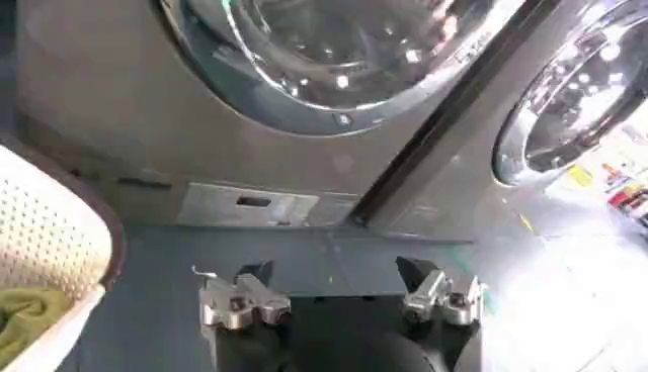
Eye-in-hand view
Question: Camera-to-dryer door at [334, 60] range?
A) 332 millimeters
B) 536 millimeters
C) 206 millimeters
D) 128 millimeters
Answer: B)

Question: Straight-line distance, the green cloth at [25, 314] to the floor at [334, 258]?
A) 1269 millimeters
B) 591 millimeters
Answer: B)

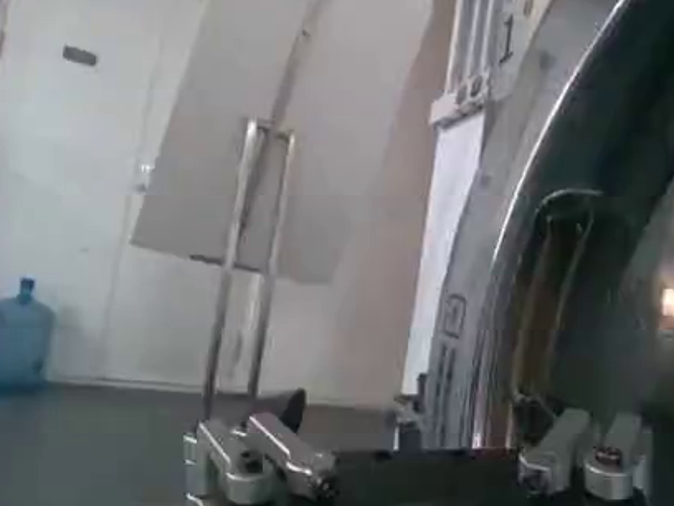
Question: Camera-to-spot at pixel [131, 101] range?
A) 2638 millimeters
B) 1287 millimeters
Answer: A)

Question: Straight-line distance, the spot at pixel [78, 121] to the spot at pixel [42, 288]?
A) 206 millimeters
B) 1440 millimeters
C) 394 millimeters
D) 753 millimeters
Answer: D)

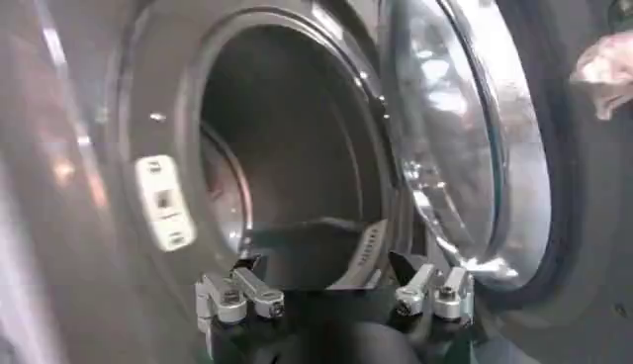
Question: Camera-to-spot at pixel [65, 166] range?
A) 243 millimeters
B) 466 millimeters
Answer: A)

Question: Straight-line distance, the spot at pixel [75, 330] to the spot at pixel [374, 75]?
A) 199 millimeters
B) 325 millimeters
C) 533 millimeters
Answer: C)

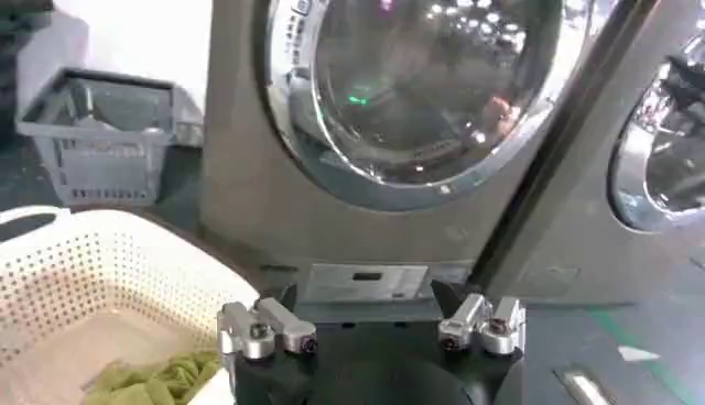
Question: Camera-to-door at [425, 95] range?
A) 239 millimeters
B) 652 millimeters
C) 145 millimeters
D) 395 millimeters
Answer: B)

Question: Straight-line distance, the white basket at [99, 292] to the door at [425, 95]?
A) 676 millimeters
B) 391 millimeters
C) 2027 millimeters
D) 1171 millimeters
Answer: A)

